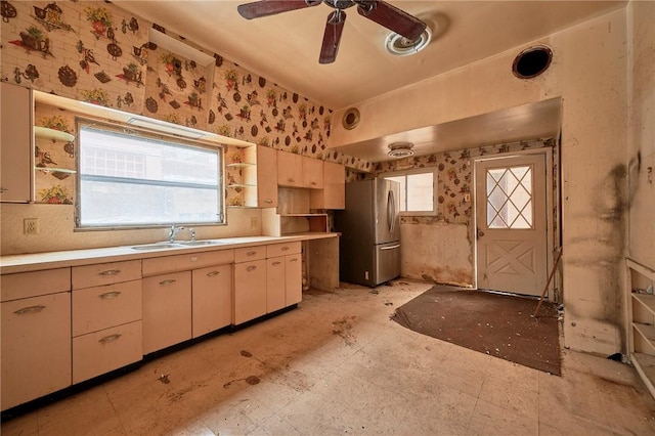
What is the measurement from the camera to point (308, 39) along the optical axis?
7.97 feet

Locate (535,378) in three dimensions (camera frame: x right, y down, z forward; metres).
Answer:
(1.49, 1.14, 1.86)

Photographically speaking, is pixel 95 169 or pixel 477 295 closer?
pixel 95 169

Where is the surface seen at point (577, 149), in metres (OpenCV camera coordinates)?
(2.14, -0.58, 2.23)

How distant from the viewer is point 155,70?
237 cm

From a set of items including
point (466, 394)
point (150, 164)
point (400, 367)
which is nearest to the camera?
point (466, 394)

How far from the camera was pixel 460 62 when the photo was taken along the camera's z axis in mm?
2754

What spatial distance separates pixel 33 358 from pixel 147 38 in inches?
97.0

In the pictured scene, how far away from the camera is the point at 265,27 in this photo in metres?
2.29

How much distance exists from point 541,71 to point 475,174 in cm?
187

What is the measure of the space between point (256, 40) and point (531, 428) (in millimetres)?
3501

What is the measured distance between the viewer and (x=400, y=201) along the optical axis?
4902 mm

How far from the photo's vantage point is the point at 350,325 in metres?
2.77

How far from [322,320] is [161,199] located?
2.15m

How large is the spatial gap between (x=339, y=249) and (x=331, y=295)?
0.84m

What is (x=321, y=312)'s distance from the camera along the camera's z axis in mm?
3139

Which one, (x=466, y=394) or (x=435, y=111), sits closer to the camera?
(x=466, y=394)

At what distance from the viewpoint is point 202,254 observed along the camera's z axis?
2.33m

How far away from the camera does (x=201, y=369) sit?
1987mm

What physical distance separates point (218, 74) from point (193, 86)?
0.28m

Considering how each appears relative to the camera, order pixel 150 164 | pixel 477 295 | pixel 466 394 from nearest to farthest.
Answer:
pixel 466 394 < pixel 150 164 < pixel 477 295

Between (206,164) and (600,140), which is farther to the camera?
(206,164)

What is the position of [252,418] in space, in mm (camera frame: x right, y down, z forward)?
(-434, 1156, 1507)
